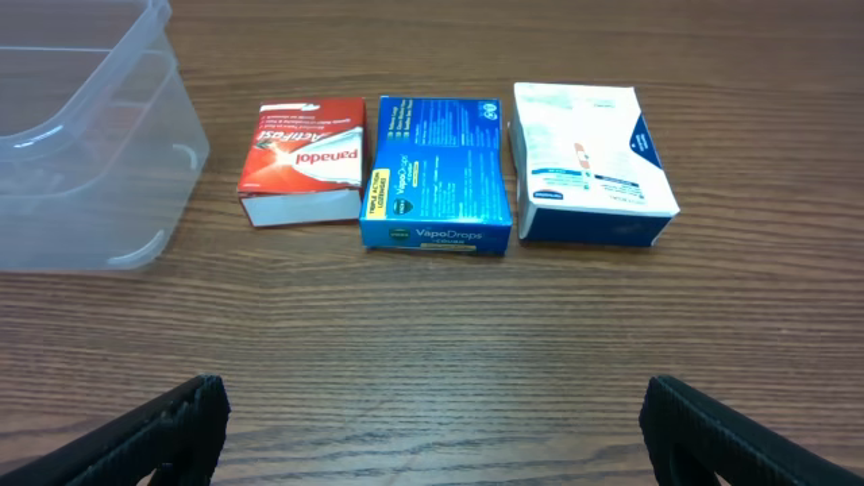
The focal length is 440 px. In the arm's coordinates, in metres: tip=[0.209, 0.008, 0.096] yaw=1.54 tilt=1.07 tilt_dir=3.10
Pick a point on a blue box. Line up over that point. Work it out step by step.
Blue box: at (436, 207)
Going straight down, the gripper lands at: (422, 481)
Gap right in the picture ≈ 0.006 m
Gap up in the picture ≈ 0.128 m
Picture right, in the arm's axes = (cos(yaw), sin(yaw)) = (cos(1.54), sin(1.54)) = (0.031, 1.000)
Picture up, in the arm's axes = (-sin(yaw), cos(yaw)) = (-1.000, 0.031)
Move = gap right * picture right + gap up * picture up = 0.006 * (0.031, 1.000) + 0.128 * (-1.000, 0.031) = (-0.128, 0.010) m
New position = tip + move = (0.209, 0.008) + (-0.128, 0.010) = (0.081, 0.018) m
Length of the move = sqrt((-0.128)^2 + 0.010^2) = 0.128 m
Lined up already (within 0.02 m)? 0.128 >= 0.02, so no
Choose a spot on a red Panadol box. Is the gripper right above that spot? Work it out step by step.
Red Panadol box: at (301, 180)
Going straight down, the gripper lands at: (422, 481)
Gap right in the picture ≈ -0.071 m
Gap up in the picture ≈ 0.149 m
Picture right, in the arm's axes = (cos(yaw), sin(yaw)) = (cos(1.54), sin(1.54)) = (0.031, 1.000)
Picture up, in the arm's axes = (-sin(yaw), cos(yaw)) = (-1.000, 0.031)
Move = gap right * picture right + gap up * picture up = -0.071 * (0.031, 1.000) + 0.149 * (-1.000, 0.031) = (-0.151, -0.066) m
New position = tip + move = (0.209, 0.008) + (-0.151, -0.066) = (0.058, -0.058) m
Length of the move = sqrt((-0.151)^2 + (-0.066)^2) = 0.165 m
Lined up (within 0.02 m)? 0.165 >= 0.02, so no
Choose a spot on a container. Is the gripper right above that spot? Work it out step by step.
Container: at (105, 149)
Going straight down, the gripper lands at: (422, 481)
Gap right in the picture ≈ -0.147 m
Gap up in the picture ≈ 0.123 m
Picture right, in the arm's axes = (cos(yaw), sin(yaw)) = (cos(1.54), sin(1.54)) = (0.031, 1.000)
Picture up, in the arm's axes = (-sin(yaw), cos(yaw)) = (-1.000, 0.031)
Move = gap right * picture right + gap up * picture up = -0.147 * (0.031, 1.000) + 0.123 * (-1.000, 0.031) = (-0.128, -0.143) m
New position = tip + move = (0.209, 0.008) + (-0.128, -0.143) = (0.081, -0.135) m
Length of the move = sqrt((-0.128)^2 + (-0.143)^2) = 0.192 m
Lined up (within 0.02 m)? 0.192 >= 0.02, so no
